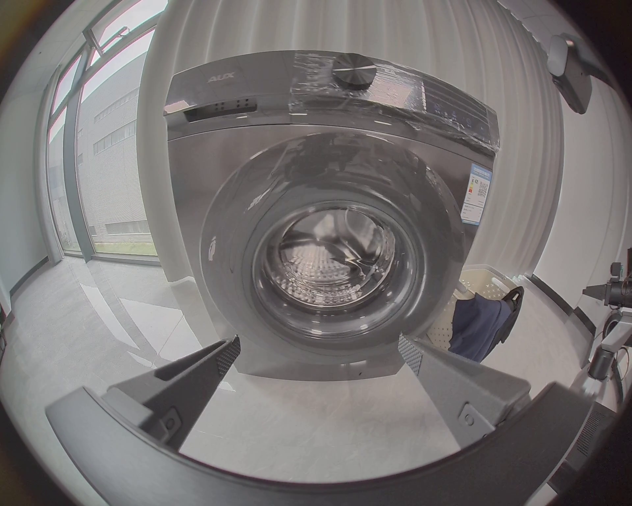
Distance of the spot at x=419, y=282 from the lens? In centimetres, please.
29.9 centimetres

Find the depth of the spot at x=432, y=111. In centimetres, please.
17.5 centimetres

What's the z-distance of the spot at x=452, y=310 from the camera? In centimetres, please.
55.1 centimetres

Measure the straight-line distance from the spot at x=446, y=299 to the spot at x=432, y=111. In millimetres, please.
342 millimetres

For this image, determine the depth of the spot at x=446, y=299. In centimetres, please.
29.4 centimetres

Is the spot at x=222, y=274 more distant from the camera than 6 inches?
yes

